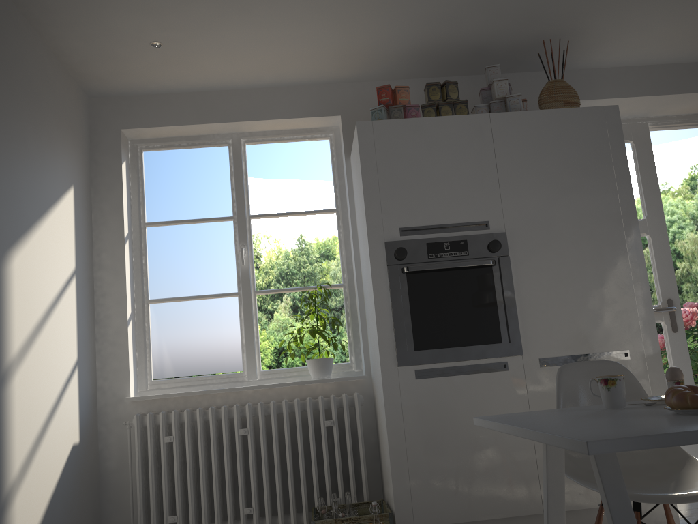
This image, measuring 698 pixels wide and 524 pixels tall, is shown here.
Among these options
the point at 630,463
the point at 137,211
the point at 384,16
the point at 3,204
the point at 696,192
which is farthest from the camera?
the point at 696,192

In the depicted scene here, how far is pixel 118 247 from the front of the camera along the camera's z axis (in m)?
3.40

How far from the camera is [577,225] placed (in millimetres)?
3032

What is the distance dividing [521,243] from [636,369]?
32.4 inches

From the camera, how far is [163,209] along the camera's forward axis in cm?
364

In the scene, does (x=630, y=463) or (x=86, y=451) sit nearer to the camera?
(x=630, y=463)

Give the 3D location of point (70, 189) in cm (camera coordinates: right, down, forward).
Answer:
(-144, -50, 313)

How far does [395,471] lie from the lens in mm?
2794

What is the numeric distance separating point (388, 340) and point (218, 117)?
5.60 ft

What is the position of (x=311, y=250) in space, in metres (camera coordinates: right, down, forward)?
(-0.77, -0.72, 12.49)

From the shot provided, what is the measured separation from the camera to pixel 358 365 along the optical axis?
3.52 m

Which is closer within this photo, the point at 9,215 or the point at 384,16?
the point at 9,215

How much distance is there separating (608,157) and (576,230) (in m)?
0.43

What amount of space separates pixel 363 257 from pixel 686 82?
7.75ft

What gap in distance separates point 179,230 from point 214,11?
130cm

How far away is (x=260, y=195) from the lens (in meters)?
12.3

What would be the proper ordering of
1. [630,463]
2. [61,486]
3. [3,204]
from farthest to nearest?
[61,486]
[3,204]
[630,463]

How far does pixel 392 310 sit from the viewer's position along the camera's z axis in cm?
290

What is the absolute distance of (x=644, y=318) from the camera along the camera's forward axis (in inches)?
117

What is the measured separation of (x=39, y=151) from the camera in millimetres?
2784

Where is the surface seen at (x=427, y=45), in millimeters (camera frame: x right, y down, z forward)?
(427, -1312, 3301)

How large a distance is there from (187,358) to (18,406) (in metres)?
1.17
